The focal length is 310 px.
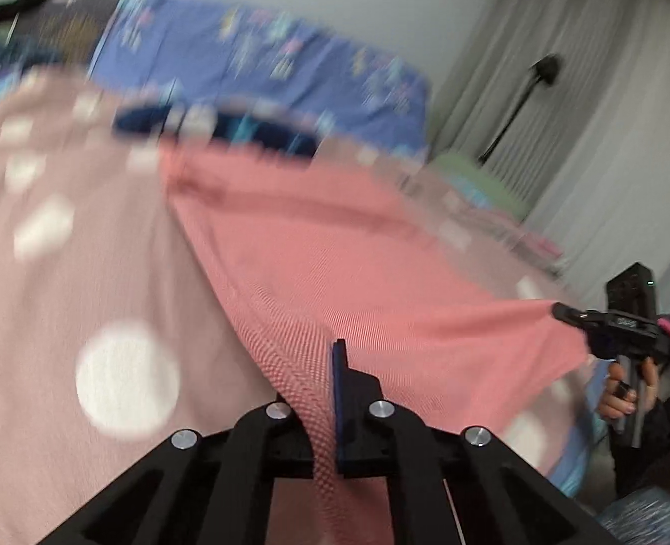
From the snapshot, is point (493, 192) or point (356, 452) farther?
point (493, 192)

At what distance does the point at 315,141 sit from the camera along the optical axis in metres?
0.533

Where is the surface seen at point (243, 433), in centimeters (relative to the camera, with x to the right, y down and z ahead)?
(-2.3, 4.0, 6.7)

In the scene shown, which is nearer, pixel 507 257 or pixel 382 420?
pixel 382 420

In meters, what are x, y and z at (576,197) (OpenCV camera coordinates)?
(1.069, -0.327, 1.027)

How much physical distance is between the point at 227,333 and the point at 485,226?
2.238ft

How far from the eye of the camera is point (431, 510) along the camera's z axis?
44mm

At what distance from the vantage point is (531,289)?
50.4 centimetres

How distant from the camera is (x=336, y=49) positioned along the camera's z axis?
1.053 meters

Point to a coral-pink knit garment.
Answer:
(360, 256)

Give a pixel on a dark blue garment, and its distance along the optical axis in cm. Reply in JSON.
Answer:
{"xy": [228, 127], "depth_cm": 46.5}

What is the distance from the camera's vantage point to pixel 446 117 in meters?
1.604

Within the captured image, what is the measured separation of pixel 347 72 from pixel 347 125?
0.253 meters

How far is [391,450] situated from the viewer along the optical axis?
0.066 meters

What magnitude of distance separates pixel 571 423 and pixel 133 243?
504 millimetres

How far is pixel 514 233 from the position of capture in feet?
2.042

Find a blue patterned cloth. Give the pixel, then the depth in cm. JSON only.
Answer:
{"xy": [259, 60], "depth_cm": 91.8}

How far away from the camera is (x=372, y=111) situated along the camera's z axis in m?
1.216

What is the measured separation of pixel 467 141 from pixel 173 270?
171.2 cm

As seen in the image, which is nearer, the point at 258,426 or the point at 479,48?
the point at 258,426

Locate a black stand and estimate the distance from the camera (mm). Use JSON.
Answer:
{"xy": [520, 104], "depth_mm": 1198}
